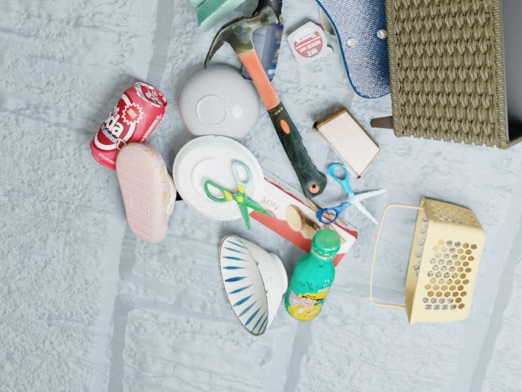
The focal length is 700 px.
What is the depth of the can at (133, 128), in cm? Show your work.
Edge pixels: (155, 87), (102, 165)
Real size ≈ 15.6 cm
Size in pixels = √((155 − 102)² + (165 − 87)²) = 94 px
Depth = focal length × real size / size in pixels = 700 × 15.6 / 94 = 116.2 cm
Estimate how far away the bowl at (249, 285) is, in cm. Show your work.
Edge pixels: (253, 242), (253, 334)
Real size ≈ 15.8 cm
Size in pixels = 334 − 242 = 92 px
Depth = focal length × real size / size in pixels = 700 × 15.8 / 92 = 120.2 cm
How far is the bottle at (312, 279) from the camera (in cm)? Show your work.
Edge pixels: (333, 230), (294, 318)
Real size ≈ 16.0 cm
Size in pixels = √((333 − 294)² + (318 − 230)²) = 96 px
Depth = focal length × real size / size in pixels = 700 × 16.0 / 96 = 116.7 cm
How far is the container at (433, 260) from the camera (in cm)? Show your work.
Edge pixels: (426, 197), (426, 322)
Real size ≈ 20.5 cm
Size in pixels = 322 − 197 = 125 px
Depth = focal length × real size / size in pixels = 700 × 20.5 / 125 = 114.8 cm
